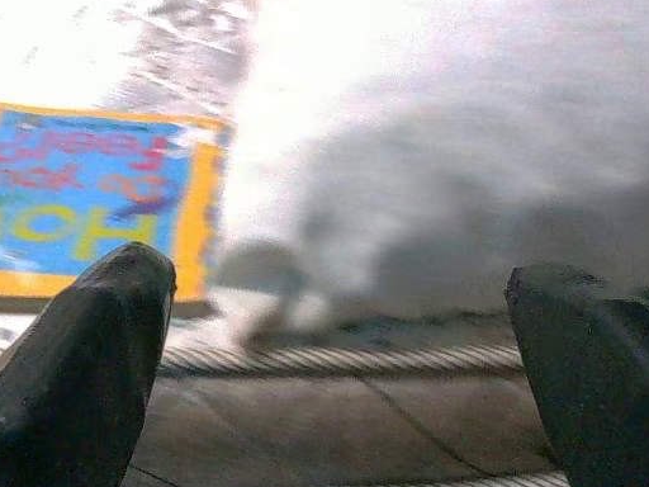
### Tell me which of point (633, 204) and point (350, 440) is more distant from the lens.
Point (350, 440) lies farther out.

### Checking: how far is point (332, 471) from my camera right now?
8.8 inches.

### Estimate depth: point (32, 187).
Its depth is about 11.4 inches.

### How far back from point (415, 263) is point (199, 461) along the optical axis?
1.3 inches farther.

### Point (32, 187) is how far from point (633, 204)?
Looks like 11.6 inches.

